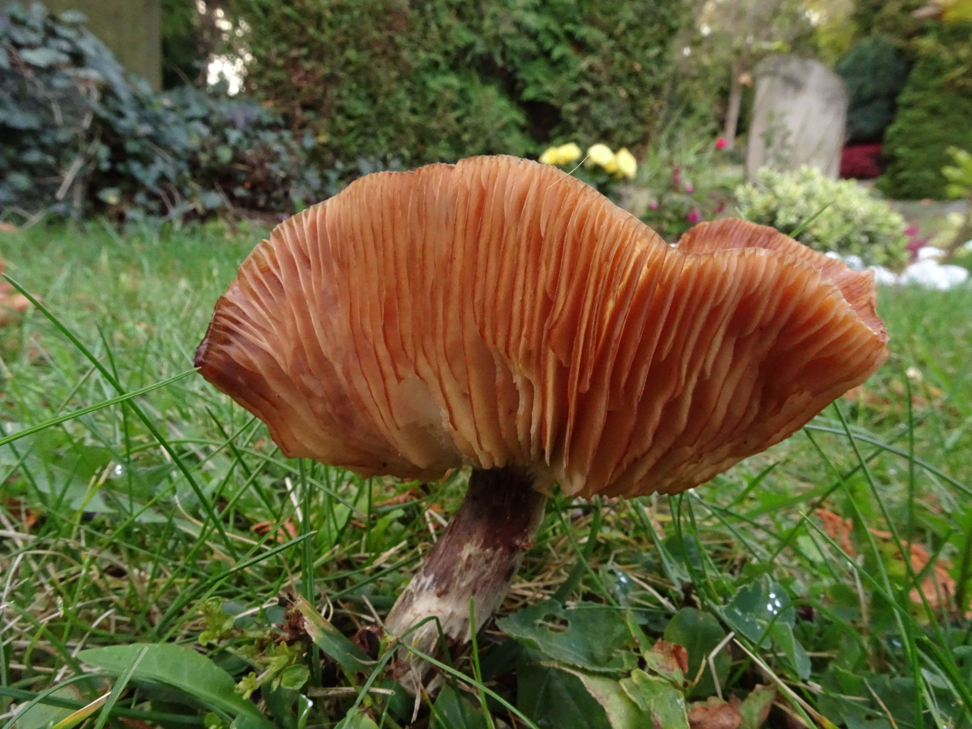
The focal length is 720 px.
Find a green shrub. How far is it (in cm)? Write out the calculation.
Position in the image: (833, 223)
Endpoints: (740, 186), (907, 242)
Size in the image = √((907 − 740)² + (242 − 186)²) = 176 px
Actual size ≈ 71.1 cm
Distance from the camera = focal length × actual size / size in the image = 720 × 71.1 / 176 = 290.9 cm
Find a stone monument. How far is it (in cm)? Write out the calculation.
Position in the image: (796, 117)
Endpoints: (790, 169), (802, 58)
Size in the image = √((802 − 790)² + (169 − 58)²) = 112 px
Actual size ≈ 68.5 cm
Distance from the camera = focal length × actual size / size in the image = 720 × 68.5 / 112 = 440.4 cm
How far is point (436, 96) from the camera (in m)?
2.726
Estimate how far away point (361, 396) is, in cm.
44.2
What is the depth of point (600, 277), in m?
0.384
